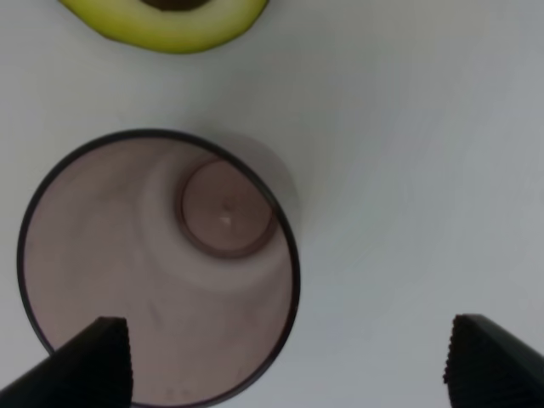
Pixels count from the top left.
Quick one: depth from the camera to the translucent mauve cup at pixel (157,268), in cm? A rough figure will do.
About 22 cm.
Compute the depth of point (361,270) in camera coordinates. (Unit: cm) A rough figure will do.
About 22 cm.
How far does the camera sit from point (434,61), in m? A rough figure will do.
About 0.20 m.
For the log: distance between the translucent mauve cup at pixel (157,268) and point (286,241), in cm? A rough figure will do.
About 5 cm.
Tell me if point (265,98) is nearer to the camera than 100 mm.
No.
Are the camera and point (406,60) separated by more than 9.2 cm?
Yes.
